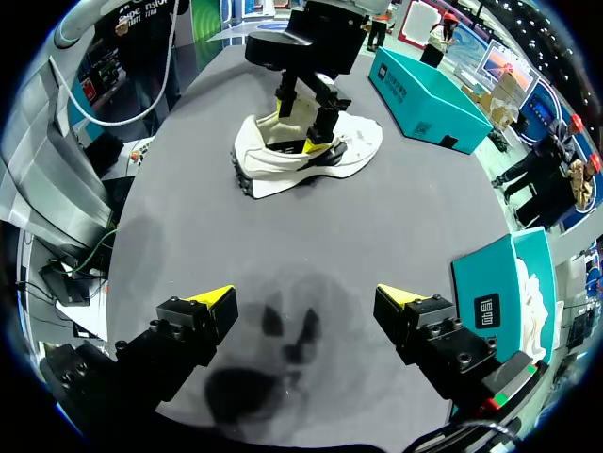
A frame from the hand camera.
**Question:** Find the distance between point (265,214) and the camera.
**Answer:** The range from the camera to point (265,214) is 30.2 cm.

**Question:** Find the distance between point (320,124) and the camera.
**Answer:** The range from the camera to point (320,124) is 21.2 cm.

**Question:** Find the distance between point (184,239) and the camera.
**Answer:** The range from the camera to point (184,239) is 26.7 cm.

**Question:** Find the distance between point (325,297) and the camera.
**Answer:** The range from the camera to point (325,297) is 25.7 cm.

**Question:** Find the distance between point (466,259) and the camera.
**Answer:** The range from the camera to point (466,259) is 25.6 cm.

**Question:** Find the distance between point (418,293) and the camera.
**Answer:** The range from the camera to point (418,293) is 26.9 cm.

